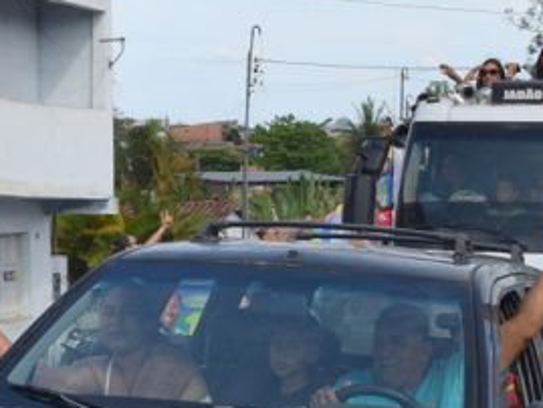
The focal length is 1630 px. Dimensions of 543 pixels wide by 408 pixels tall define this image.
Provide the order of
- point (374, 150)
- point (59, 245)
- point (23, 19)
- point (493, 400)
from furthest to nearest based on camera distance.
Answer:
point (59, 245) → point (23, 19) → point (374, 150) → point (493, 400)

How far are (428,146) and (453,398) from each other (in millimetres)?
7556

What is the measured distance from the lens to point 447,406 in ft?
15.9

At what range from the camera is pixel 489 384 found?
4.92 meters

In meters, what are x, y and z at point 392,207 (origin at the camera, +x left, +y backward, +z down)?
(-0.94, -12.63, 0.03)

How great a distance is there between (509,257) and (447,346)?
5.00 ft

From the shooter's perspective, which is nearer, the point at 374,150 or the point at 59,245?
the point at 374,150

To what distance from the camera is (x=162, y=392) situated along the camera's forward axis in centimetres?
500

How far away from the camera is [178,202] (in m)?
36.8

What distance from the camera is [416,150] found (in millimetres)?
12373

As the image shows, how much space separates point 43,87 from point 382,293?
20.5 meters

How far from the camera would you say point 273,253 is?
5561 mm

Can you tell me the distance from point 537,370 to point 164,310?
5.08 feet

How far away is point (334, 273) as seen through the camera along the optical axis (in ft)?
17.7

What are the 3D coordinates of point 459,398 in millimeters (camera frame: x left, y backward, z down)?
(-562, -4872, 584)

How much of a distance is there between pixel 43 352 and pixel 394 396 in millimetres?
1178

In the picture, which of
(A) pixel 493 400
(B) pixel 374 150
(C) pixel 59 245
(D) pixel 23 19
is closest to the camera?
(A) pixel 493 400

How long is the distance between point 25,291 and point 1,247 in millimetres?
1093

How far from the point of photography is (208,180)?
61.9 metres

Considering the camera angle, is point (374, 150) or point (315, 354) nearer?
point (315, 354)

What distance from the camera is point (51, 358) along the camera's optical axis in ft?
17.2

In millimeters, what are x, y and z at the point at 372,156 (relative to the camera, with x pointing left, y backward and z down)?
(-741, -12029, -347)

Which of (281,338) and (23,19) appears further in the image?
(23,19)
